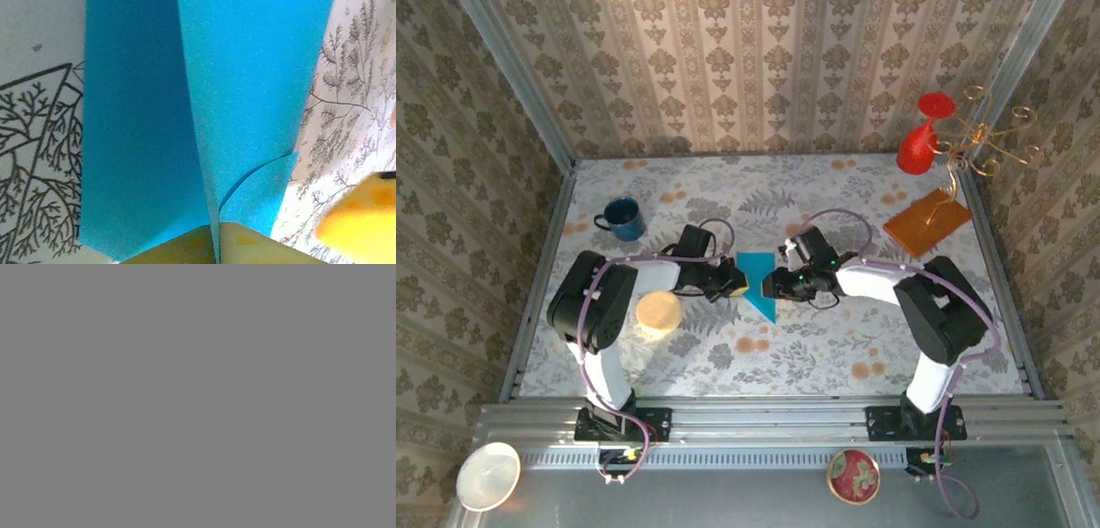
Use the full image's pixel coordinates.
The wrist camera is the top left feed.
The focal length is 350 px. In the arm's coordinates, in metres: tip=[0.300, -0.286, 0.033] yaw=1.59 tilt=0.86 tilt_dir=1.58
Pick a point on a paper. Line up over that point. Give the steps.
Paper: at (255, 35)
Going straight down, the gripper lands at: (190, 222)
Offset right in the image ≈ 0.031 m
Offset up in the image ≈ 0.048 m
Image right, in the arm's axes = (cos(yaw), sin(yaw)) = (cos(1.59), sin(1.59)) = (-0.019, 1.000)
Image up, in the arm's axes = (-sin(yaw), cos(yaw)) = (-1.000, -0.019)
Move = offset right × image right + offset up × image up = 0.031 × (-0.019, 1.000) + 0.048 × (-1.000, -0.019) = (-0.049, 0.030) m
Goal = tip + move = (0.300, -0.286) + (-0.049, 0.030) = (0.251, -0.256) m
Length of the move = √((-0.049)² + 0.030²) = 0.057 m
Lined up to begin with (within 0.02 m)? 0.057 ≥ 0.02, so no
